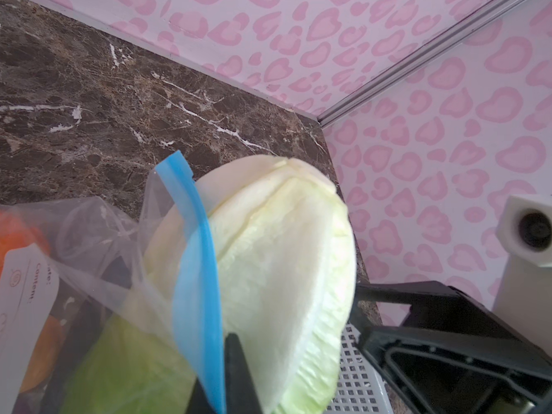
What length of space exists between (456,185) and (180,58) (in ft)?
2.240

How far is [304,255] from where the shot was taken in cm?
9.8

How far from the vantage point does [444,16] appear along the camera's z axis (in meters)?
0.683

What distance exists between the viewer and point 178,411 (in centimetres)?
11.7

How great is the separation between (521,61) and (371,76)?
28.4 cm

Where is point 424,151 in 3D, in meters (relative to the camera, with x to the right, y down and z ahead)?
(0.363, -0.136, 0.785)

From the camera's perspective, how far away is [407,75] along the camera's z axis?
804 mm

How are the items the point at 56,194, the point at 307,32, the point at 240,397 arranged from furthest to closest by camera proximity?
the point at 307,32, the point at 56,194, the point at 240,397

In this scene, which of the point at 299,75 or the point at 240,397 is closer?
the point at 240,397

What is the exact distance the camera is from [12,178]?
24.8 cm

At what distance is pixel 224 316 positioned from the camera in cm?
8.7

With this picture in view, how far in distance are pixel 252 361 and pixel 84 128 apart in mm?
366

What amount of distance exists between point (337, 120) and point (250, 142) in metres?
0.432

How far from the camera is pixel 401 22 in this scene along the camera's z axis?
0.657 meters

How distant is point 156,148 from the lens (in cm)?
39.8

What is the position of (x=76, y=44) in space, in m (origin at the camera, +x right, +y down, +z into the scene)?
(-0.288, -0.221, 0.345)

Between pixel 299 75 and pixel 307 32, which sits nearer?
pixel 307 32

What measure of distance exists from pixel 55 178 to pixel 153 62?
0.891ft

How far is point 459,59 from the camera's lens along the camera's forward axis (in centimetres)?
73.8

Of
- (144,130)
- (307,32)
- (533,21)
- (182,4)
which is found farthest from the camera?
(533,21)

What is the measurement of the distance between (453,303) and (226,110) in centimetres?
47.7

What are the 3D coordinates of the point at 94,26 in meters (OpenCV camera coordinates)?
(-0.285, -0.267, 0.378)
